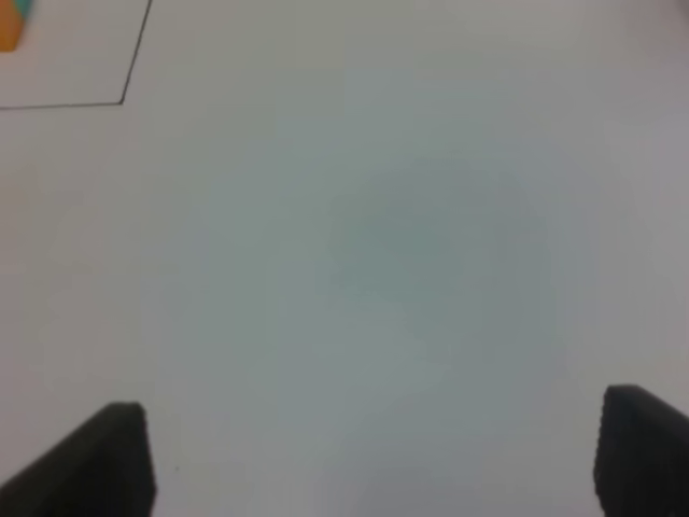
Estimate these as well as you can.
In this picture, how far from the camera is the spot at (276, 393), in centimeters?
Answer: About 36.4 cm
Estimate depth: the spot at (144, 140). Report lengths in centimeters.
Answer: About 50.4 cm
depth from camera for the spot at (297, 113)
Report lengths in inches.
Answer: About 20.0 in
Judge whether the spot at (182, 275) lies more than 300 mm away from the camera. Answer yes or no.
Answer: Yes
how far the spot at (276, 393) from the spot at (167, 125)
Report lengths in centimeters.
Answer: About 25.3 cm
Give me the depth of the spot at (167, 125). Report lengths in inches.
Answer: About 20.2 in
